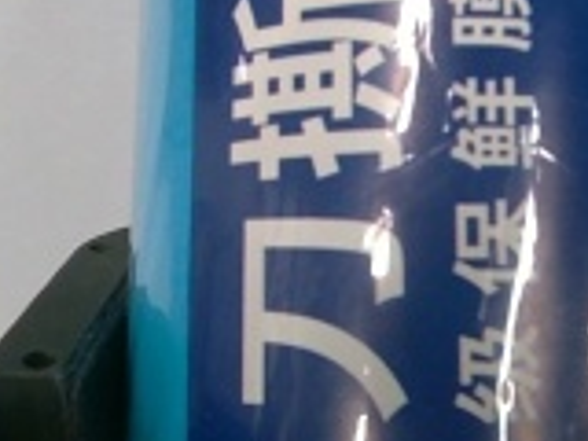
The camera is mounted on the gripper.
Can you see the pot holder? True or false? false
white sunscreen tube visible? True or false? false
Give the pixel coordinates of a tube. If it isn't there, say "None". column 406, row 248
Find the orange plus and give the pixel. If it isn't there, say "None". None
